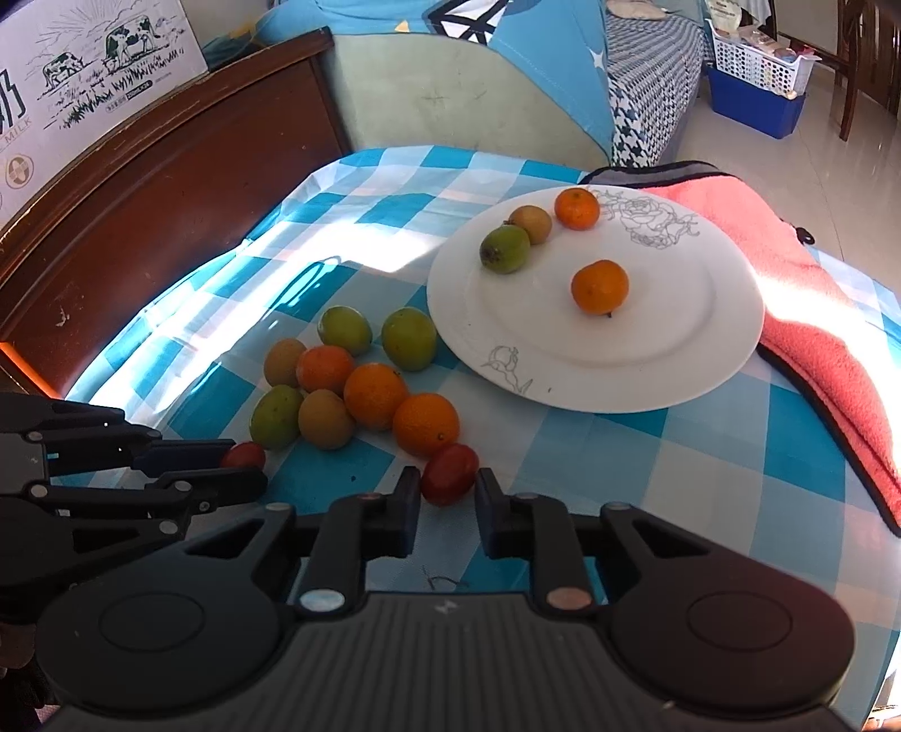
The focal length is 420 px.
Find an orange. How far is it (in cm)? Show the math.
Position in the image: (427, 420)
Edges: (396, 440), (453, 407)
Apparent size = sqrt((453 - 396)^2 + (440 - 407)^2) = 66 px
Actual size ≈ 3.0 cm
Depth = focal length * actual size / apparent size = 420 * 3.0 / 66 = 19.1 cm
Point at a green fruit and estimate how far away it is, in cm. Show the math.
Position in the image: (408, 331)
Edges: (394, 311), (425, 367)
Apparent size = sqrt((425 - 394)^2 + (367 - 311)^2) = 64 px
Actual size ≈ 3.3 cm
Depth = focal length * actual size / apparent size = 420 * 3.3 / 64 = 21.7 cm
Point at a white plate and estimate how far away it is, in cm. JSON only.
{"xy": [686, 326], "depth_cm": 19.7}
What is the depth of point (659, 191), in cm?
26.7
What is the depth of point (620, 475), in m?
0.17
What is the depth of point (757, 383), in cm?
17.9
